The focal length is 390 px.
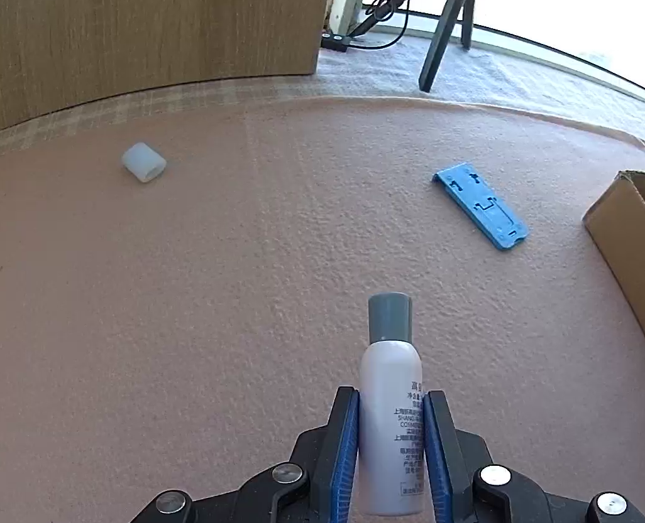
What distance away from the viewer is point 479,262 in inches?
9.44

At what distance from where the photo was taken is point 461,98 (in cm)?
37.3

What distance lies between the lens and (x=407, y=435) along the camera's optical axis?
9.9 cm

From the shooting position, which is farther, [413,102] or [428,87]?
[428,87]

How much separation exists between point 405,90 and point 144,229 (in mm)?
279

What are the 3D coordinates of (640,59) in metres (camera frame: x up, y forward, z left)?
(0.504, 0.577, -0.697)

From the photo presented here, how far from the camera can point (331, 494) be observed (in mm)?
70

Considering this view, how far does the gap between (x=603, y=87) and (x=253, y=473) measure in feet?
2.822

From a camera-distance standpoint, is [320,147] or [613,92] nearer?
[320,147]

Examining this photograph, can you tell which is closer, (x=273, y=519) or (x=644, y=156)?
(x=273, y=519)

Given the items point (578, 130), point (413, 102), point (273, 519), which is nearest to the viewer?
point (273, 519)

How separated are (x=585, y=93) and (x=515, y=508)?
704 mm

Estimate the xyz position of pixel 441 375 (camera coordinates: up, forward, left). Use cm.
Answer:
(-6.0, 19.2, -6.2)

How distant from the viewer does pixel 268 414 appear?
17.0 cm

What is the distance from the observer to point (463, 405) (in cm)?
18.3

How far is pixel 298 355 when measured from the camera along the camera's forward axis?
18.9 cm

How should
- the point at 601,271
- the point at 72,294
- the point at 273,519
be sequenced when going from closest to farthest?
the point at 273,519
the point at 72,294
the point at 601,271

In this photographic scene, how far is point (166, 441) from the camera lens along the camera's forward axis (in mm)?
156

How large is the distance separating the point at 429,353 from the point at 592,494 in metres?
0.137

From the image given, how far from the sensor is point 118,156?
25.3 centimetres

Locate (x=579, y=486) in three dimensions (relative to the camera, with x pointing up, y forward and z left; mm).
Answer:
(-129, 157, -143)

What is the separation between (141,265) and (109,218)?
0.158 feet

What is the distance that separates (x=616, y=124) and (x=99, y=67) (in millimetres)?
699
